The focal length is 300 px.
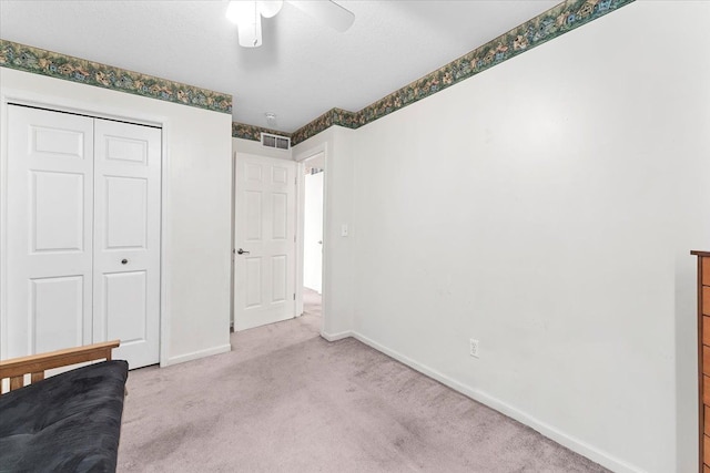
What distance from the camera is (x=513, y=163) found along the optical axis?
75.2 inches

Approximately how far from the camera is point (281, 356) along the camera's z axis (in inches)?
111

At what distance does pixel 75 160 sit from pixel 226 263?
135 centimetres

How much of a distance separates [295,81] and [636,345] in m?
2.80

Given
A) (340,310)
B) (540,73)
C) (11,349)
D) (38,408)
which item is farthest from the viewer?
(340,310)

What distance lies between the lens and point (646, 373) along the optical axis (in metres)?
1.41

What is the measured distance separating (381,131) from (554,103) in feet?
5.00

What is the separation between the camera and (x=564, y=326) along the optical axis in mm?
1688

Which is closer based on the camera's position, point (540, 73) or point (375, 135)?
point (540, 73)

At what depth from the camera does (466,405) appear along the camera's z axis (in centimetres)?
205

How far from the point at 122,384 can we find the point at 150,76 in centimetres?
239

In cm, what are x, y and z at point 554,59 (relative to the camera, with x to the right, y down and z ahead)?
(112, -100, 171)

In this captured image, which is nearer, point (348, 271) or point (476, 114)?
point (476, 114)

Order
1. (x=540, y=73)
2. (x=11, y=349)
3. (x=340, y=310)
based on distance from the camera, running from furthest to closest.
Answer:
1. (x=340, y=310)
2. (x=11, y=349)
3. (x=540, y=73)

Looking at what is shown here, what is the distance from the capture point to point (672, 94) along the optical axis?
133cm

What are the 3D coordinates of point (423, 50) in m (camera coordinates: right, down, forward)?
(0.47, -1.29, 2.10)

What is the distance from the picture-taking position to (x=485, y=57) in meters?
2.06

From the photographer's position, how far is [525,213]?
1858mm

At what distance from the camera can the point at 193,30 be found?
1896mm

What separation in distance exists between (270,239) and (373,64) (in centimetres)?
232

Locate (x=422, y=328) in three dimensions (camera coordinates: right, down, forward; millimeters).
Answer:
(562, 771, 2545)

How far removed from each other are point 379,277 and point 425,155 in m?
1.23

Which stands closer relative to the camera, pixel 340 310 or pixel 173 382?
pixel 173 382
